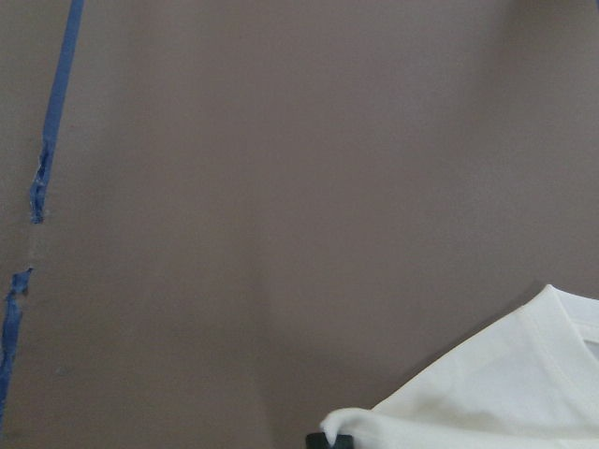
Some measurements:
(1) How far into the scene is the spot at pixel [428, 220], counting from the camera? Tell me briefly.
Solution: Maybe 0.261 m.
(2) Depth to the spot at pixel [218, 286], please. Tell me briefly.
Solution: 0.246 m from the camera.
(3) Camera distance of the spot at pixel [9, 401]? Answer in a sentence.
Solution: The spot at pixel [9, 401] sits about 0.223 m away.
